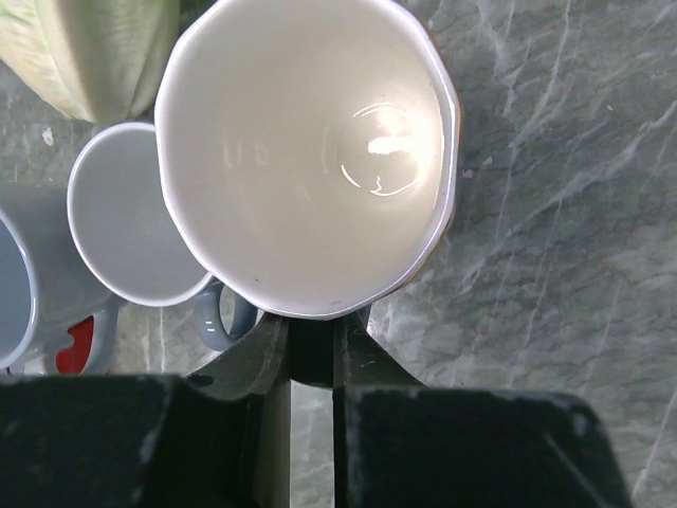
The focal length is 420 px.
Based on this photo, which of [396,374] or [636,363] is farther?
[636,363]

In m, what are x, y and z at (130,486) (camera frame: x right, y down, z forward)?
(-0.016, 0.018, 0.032)

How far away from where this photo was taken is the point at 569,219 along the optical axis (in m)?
0.20

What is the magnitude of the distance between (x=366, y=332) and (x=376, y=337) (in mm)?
128

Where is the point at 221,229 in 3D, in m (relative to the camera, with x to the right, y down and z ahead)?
(-0.032, -0.008, 0.114)

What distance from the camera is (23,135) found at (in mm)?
266

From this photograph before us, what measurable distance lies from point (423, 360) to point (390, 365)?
15.2 cm

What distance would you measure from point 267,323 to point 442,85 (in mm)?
74

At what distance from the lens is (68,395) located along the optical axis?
3.3 centimetres

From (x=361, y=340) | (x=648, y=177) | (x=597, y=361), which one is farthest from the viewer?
(x=597, y=361)

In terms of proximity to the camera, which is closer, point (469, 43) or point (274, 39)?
point (274, 39)

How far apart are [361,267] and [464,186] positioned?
0.12m

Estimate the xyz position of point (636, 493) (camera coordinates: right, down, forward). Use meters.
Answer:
(0.021, 0.017, 0.029)

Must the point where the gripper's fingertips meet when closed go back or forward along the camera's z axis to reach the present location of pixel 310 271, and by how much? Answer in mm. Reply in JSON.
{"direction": "back", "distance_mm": 34}

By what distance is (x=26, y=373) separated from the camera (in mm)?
186

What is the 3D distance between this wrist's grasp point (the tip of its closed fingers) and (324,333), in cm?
2.9

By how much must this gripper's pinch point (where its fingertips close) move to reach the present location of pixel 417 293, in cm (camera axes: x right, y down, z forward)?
(4.9, 0.2, 7.4)

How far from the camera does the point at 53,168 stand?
26.5 cm

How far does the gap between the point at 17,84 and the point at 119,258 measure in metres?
0.18

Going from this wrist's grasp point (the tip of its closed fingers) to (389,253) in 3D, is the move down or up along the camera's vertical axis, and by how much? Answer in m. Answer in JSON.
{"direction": "up", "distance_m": 0.019}

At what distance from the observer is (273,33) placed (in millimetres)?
111

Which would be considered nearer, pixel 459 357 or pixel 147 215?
pixel 147 215

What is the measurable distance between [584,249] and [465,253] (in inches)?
2.18

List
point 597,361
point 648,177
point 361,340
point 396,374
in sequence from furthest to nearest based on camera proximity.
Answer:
point 597,361, point 648,177, point 361,340, point 396,374

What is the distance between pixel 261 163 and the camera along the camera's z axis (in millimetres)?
126

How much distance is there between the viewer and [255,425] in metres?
0.06

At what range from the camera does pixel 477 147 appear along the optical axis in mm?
202
